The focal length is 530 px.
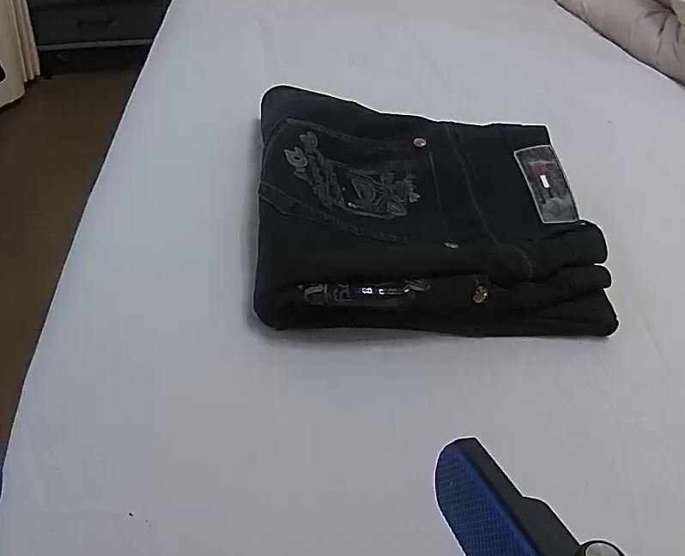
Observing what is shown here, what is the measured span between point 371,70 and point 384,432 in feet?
1.606

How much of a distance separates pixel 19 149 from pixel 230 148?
1204 millimetres

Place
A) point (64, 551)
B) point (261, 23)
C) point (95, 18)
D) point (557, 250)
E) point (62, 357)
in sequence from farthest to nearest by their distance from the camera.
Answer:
point (95, 18) > point (261, 23) > point (557, 250) > point (62, 357) > point (64, 551)

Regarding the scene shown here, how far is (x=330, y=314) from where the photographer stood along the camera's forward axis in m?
0.299

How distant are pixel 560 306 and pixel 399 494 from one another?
0.570 ft

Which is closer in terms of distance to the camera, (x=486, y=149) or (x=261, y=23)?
(x=486, y=149)

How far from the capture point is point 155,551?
0.201m

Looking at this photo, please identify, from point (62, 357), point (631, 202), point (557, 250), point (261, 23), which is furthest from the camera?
point (261, 23)

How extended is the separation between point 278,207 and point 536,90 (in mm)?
518

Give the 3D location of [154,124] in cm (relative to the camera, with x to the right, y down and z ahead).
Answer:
(-17.3, -14.7, 46.6)

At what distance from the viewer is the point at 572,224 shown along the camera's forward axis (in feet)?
1.244

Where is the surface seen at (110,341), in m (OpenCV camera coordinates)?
(-0.131, 0.036, 0.279)

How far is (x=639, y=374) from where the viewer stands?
0.330 m

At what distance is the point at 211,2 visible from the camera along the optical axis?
777 mm

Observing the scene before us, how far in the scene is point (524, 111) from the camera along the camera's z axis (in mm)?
612

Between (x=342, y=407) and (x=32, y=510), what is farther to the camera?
(x=342, y=407)

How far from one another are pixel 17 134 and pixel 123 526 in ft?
5.043

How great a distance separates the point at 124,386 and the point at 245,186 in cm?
20.1

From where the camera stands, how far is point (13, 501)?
0.199m

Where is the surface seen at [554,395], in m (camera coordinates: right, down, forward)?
(0.134, 0.069, 0.304)

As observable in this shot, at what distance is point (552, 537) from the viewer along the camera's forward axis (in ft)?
0.265

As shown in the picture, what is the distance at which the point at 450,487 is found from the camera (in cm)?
11.3

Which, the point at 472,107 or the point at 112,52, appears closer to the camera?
the point at 472,107
